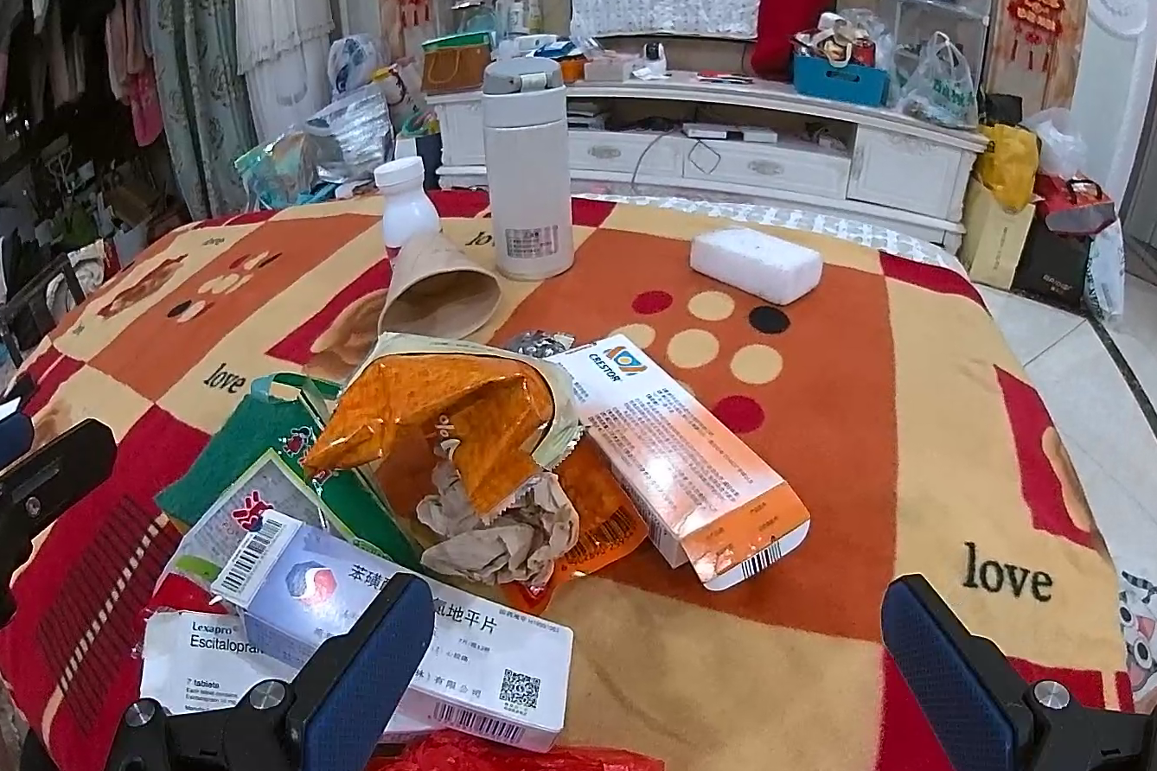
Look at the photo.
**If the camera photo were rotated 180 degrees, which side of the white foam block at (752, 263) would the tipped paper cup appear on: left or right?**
right

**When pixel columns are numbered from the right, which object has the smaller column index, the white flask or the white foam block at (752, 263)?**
the white foam block

